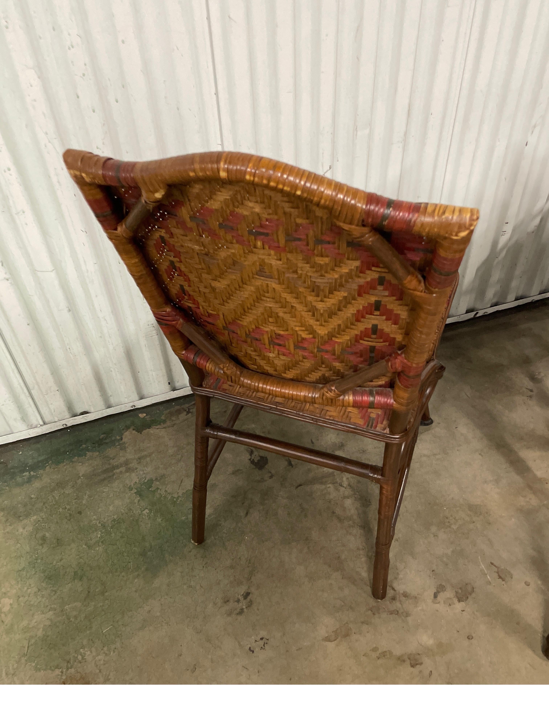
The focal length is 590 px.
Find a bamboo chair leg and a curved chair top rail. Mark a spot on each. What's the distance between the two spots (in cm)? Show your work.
Bamboo chair leg: pixel (386, 520), depth ≈ 111.4 cm
Curved chair top rail: pixel (284, 182), depth ≈ 64.0 cm
Offset across the image ≈ 53.8 cm
Depth offset = 111.4 - 64.0 = 47.4 cm
Total distance = √(offset across the image² + depth offset²) = √(53.8² + 47.4²) = 71.7 cm
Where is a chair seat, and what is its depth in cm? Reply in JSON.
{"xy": [301, 409], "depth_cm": 100.9}
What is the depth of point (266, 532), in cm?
134.2
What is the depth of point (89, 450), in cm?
155.8
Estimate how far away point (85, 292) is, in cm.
138.5
